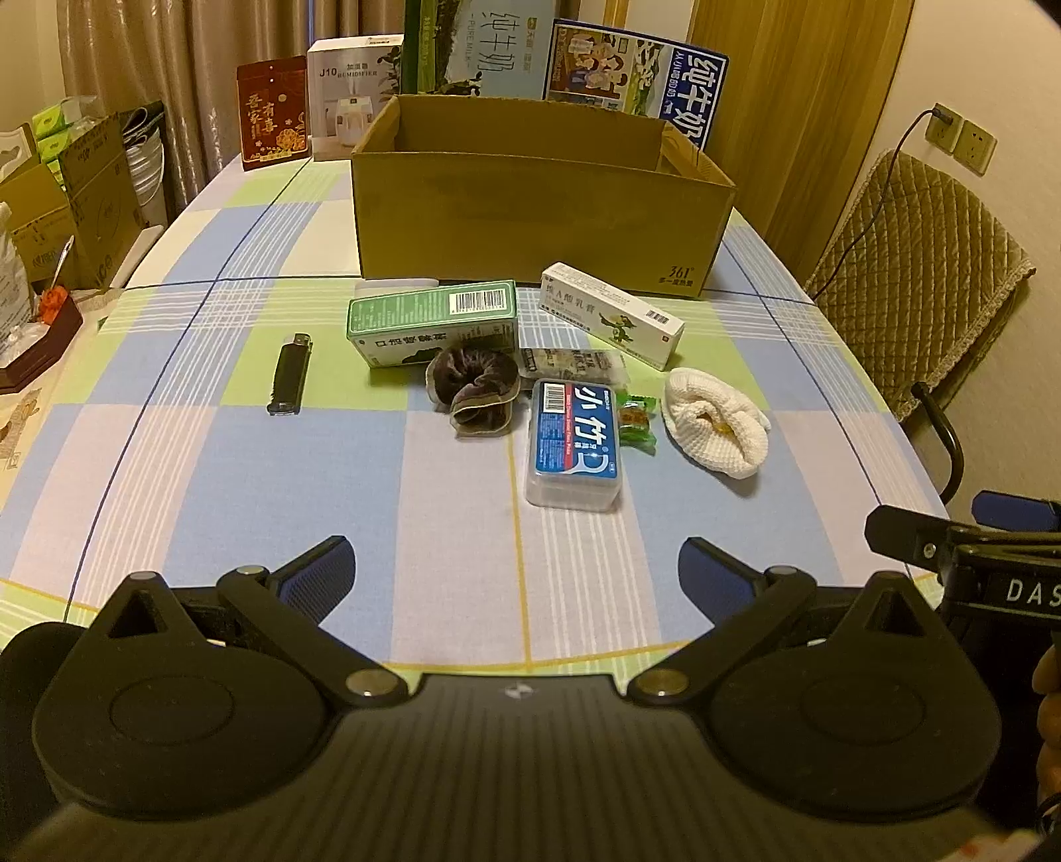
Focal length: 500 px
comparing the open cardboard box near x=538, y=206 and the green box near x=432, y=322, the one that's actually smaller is the green box.
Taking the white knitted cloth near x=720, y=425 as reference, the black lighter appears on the left side in the photo.
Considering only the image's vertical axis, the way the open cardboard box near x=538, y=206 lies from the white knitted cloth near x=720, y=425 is up.
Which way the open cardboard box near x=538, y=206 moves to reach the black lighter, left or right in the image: left.
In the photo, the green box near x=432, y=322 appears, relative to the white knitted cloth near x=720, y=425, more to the left.
